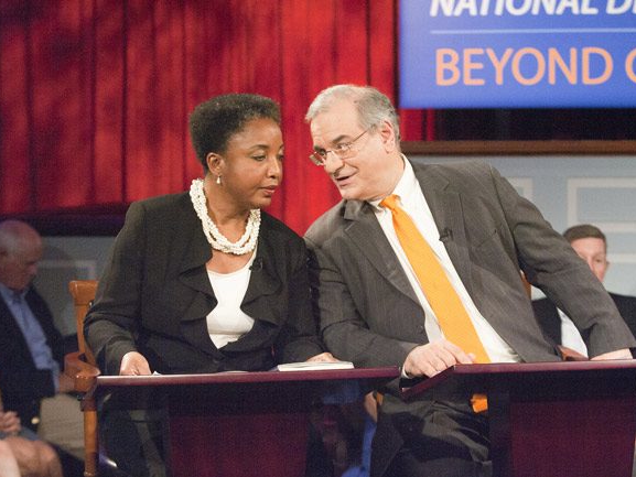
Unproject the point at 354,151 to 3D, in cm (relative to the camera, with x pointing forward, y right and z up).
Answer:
(610, 10, 24)

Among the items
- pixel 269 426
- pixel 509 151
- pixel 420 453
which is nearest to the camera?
pixel 269 426

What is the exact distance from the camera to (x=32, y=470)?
805cm

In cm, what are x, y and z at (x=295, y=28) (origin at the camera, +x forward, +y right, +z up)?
(1055, -11, 101)

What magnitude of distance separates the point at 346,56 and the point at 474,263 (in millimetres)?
4728

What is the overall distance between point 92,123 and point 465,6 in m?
2.03

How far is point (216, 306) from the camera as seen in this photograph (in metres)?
5.80

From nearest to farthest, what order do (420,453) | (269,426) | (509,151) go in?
(269,426), (420,453), (509,151)

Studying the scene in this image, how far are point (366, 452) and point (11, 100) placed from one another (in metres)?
4.54

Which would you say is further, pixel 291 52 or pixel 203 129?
pixel 291 52

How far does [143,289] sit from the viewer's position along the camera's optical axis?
580cm

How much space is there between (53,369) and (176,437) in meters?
4.76

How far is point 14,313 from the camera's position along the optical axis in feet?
30.5

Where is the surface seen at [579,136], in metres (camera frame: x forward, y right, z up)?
(10.89, 1.29, 0.51)

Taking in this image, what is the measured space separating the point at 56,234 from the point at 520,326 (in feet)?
15.4

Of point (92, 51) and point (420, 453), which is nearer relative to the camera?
point (420, 453)

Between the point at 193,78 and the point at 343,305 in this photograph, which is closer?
the point at 343,305

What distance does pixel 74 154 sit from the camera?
35.3ft

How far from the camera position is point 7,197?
1084 centimetres

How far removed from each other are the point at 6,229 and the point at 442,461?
443cm

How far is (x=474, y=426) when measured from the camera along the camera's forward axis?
5.67m

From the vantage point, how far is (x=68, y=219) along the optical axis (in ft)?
33.3

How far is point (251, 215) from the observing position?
241 inches
